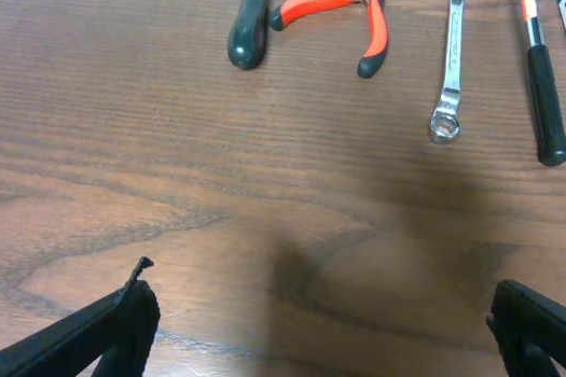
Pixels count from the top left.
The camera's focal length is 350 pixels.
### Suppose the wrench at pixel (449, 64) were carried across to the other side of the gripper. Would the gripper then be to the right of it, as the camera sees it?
Yes.

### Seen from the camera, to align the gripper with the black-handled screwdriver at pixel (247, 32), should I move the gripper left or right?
Left.

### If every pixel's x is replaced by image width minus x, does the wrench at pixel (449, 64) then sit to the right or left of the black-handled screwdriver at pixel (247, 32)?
Left.

